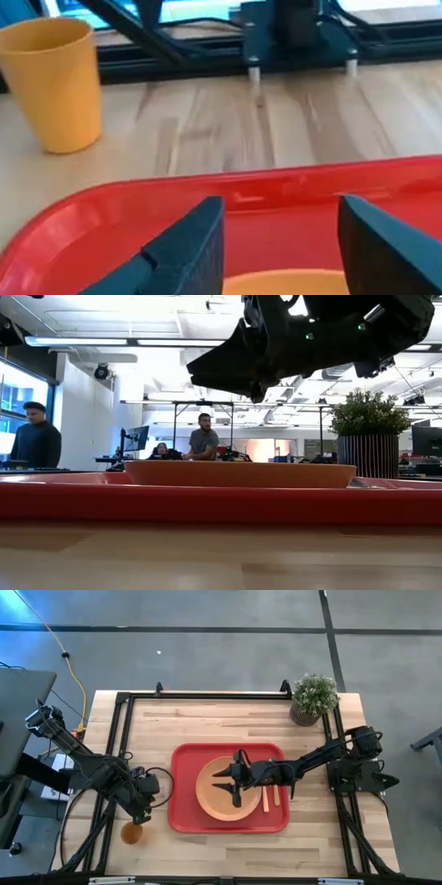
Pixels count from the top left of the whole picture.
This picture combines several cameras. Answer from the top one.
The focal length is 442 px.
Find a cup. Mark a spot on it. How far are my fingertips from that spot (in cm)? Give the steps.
Where the fingertips would meet: pixel (288, 214), depth ~ 10.9 cm
Cup: pixel (51, 81), depth ~ 36.2 cm
Forward = object depth - fingertip depth = 36.2 - 10.9 = 25.3 cm
Right of the fingertips ~ -17.0 cm
Down from the fingertips ~ -6.5 cm
Straight-line distance = sqrt(forward**2 + right**2 + down**2) = sqrt(25.3**2 + (-17.0)**2 + (-6.5)**2) = 31.2 cm
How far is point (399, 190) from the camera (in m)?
0.312
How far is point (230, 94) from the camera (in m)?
0.464
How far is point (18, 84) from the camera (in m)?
0.363
